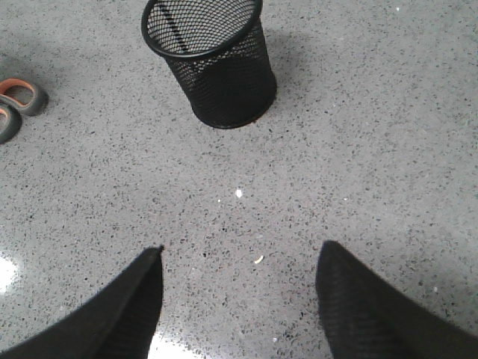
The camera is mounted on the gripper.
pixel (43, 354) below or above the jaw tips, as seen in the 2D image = below
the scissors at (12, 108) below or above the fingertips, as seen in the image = above
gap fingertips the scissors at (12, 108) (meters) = 0.376
